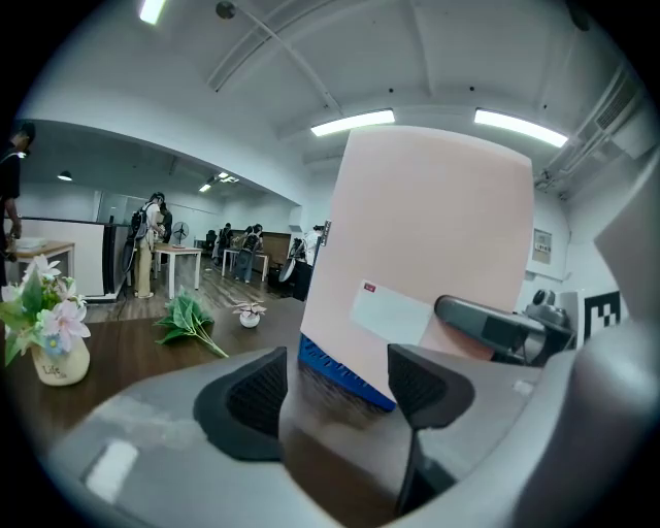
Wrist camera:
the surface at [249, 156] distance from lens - 2.1 meters
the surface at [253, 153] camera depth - 2.2 meters
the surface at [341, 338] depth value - 0.2 meters
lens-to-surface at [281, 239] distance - 3.9 meters
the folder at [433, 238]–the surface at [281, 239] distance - 4.1 meters
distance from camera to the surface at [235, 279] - 3.4 meters
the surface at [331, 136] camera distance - 2.4 meters
